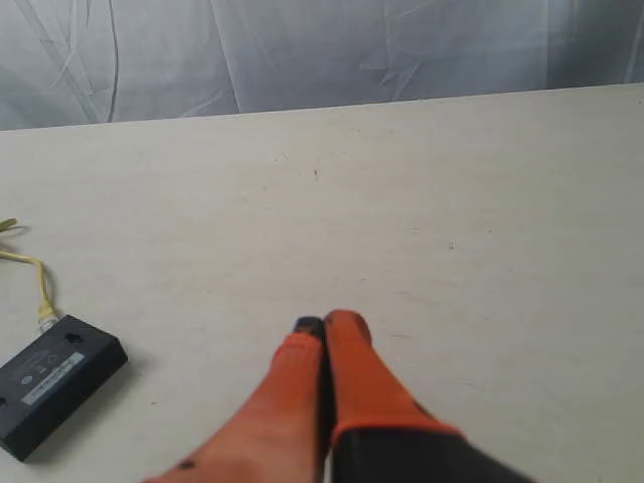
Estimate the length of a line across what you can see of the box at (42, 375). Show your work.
Real span ≈ 5.8 cm
Endpoints: (19, 351), (76, 410)
Span in the image = √((76 − 19)² + (410 − 351)²) = 82 px
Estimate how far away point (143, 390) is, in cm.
33.4
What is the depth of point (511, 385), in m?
0.305
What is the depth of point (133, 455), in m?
0.298
